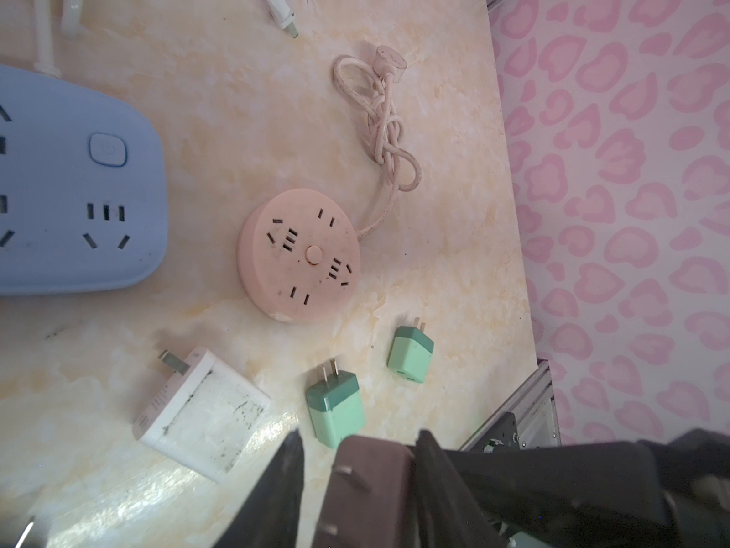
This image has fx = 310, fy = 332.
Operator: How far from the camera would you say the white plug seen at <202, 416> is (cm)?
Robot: It's about 17.6 centimeters away.
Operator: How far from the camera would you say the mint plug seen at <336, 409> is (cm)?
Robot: It's about 24.7 centimeters away.
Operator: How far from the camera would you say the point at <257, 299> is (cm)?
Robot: It's about 22.3 centimeters away.
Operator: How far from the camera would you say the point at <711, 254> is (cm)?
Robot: It's about 47.8 centimeters away.
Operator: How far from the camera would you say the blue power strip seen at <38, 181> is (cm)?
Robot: It's about 13.8 centimeters away.
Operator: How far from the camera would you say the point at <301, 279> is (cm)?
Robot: It's about 23.1 centimeters away.
